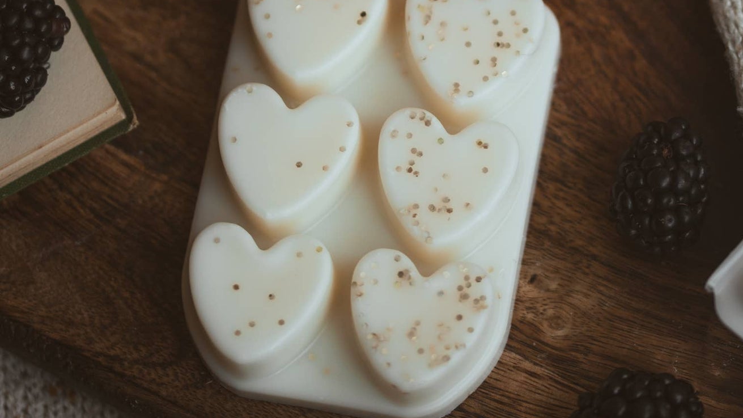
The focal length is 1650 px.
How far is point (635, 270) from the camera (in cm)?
36.4
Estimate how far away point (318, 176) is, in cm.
35.5
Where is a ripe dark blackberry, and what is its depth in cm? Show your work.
Position in the image: (661, 188)
Opposite edges: (652, 254), (671, 119)
Span in the image = sqrt((671 - 652)^2 + (254 - 119)^2) = 136 px
Actual span: about 2.9 cm
Distance = focal length * actual span / span in the image = 1650 * 2.9 / 136 = 35.2 cm
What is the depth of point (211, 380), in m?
0.357
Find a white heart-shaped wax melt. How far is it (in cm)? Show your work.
Position in the image: (446, 181)
Opposite edges: (411, 109), (476, 247)
Span in the image = sqrt((476 - 411)^2 + (247 - 109)^2) = 153 px
Actual span: about 3.3 cm
Distance = focal length * actual span / span in the image = 1650 * 3.3 / 153 = 35.6 cm
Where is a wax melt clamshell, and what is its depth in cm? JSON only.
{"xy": [366, 188], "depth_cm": 36.6}
